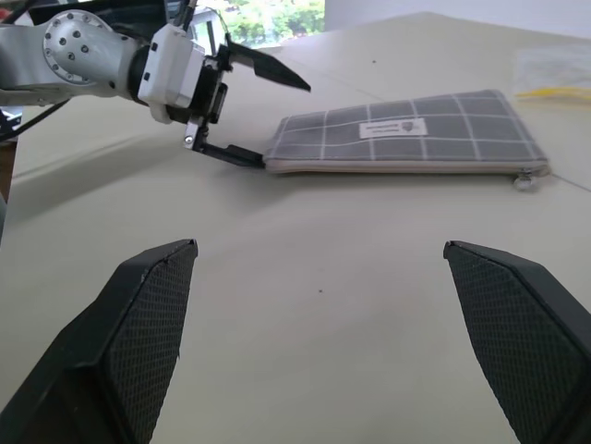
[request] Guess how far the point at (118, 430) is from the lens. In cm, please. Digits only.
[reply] 6.1
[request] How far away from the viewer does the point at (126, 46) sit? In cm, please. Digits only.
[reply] 27.4
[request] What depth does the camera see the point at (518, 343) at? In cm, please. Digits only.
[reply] 7.0
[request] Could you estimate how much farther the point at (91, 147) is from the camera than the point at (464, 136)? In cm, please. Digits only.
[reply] 10.6
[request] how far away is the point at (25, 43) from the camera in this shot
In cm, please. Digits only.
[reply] 26.8
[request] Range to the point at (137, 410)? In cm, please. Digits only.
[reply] 6.4
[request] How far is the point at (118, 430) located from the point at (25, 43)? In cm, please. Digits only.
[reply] 31.6
